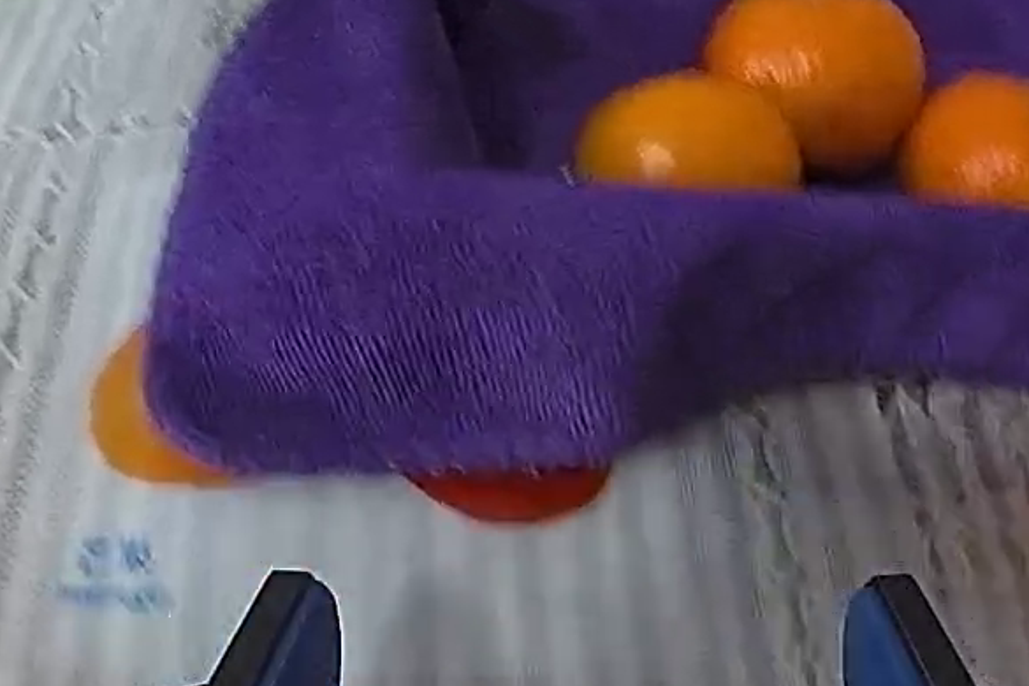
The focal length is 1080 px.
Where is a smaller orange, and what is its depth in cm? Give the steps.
Position in the image: (702, 134)
Opposite edges: (581, 131), (790, 131)
Apparent size = 790 − 581 = 209 px
Actual size ≈ 3.4 cm
Depth = focal length × actual size / apparent size = 1080 × 3.4 / 209 = 17.6 cm
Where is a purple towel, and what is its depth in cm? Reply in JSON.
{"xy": [391, 284], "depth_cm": 14.3}
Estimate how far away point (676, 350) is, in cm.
15.3
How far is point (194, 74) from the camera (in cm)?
20.4
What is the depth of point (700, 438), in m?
0.170
